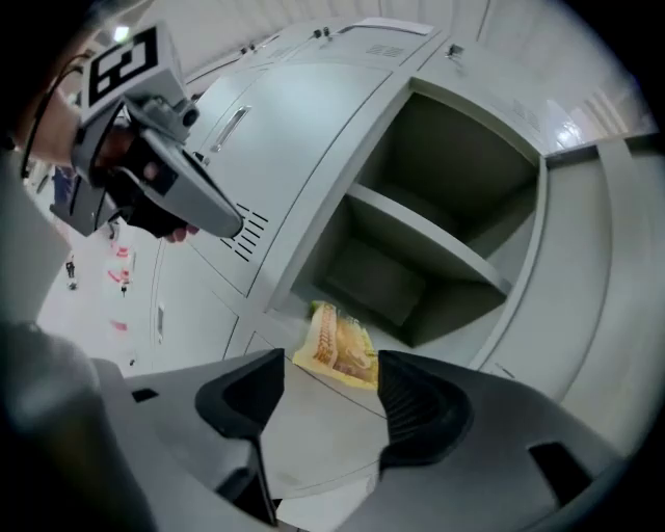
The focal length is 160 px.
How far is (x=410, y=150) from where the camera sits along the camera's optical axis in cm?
31.2

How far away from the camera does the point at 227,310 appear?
191 mm

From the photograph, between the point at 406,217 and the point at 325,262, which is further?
the point at 325,262

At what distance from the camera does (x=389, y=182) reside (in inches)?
20.31

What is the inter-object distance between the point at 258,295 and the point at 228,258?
0.229ft

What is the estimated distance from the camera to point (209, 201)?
85mm

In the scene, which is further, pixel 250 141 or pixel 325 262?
pixel 325 262

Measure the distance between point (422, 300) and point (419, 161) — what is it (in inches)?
16.58

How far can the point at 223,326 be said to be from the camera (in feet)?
0.635

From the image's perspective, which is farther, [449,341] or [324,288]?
[324,288]

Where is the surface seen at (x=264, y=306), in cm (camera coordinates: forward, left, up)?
(17.8, 8.3, -4.4)

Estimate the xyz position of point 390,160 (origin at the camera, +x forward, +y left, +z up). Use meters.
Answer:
(0.402, -0.172, 0.329)

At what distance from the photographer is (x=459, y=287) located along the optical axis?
0.302 meters

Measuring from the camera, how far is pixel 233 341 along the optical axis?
19.0 centimetres

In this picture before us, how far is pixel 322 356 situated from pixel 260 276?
0.115 m

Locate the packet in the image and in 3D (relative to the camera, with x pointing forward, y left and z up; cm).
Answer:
(339,346), at (16.2, -0.7, -8.5)

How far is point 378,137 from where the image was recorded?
0.166m

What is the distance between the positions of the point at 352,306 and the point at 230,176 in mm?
426
